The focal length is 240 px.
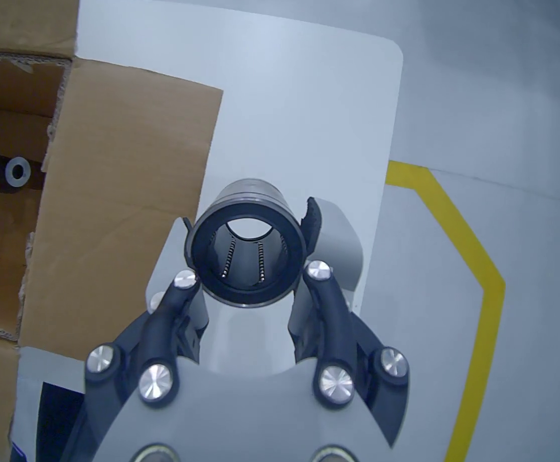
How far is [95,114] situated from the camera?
160 mm

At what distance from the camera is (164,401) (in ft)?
0.166

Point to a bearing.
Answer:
(248, 249)

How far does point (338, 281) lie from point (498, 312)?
128.7cm

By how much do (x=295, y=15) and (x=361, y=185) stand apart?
1074 millimetres

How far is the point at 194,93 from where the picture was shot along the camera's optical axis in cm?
17.0

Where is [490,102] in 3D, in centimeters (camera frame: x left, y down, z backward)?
(-94.1, -56.9, -103.5)

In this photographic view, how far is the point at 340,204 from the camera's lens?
34.3 cm

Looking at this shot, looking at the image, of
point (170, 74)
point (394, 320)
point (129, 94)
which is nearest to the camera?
point (129, 94)

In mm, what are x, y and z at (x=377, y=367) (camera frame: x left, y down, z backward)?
(-29, 41, -73)

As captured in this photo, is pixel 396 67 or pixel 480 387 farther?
pixel 480 387

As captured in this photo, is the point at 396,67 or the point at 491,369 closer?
the point at 396,67

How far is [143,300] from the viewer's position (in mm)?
170

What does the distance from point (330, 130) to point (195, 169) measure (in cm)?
23.8

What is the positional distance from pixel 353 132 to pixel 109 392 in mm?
369

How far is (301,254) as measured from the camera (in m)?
0.100

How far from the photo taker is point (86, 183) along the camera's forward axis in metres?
0.161

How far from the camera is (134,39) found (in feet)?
1.027
